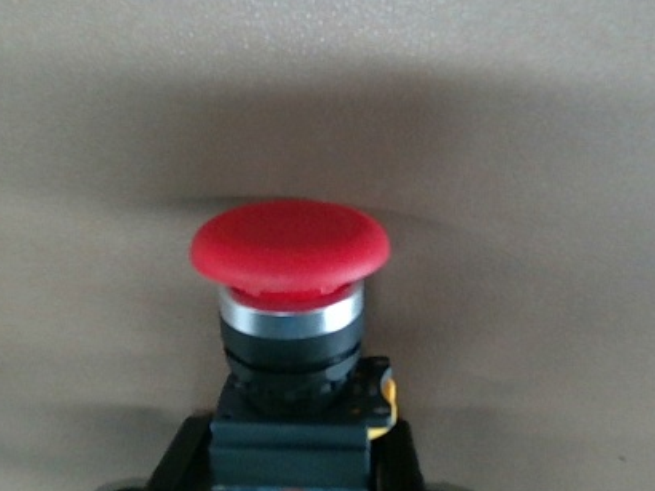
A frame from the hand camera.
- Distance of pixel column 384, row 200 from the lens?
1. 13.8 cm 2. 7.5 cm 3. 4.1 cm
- 1
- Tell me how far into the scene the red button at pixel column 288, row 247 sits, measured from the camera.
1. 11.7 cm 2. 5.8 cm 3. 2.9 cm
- 1
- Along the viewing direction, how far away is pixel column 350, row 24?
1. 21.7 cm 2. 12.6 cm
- 2
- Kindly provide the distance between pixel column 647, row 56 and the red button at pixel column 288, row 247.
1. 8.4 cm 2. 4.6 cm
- 1
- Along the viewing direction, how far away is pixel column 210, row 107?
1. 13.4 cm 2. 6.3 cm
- 1
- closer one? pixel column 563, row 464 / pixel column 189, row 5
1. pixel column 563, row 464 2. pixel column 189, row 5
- 2
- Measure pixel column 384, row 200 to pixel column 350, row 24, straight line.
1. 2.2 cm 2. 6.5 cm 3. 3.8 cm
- 3
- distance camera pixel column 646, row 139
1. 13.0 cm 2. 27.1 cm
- 1
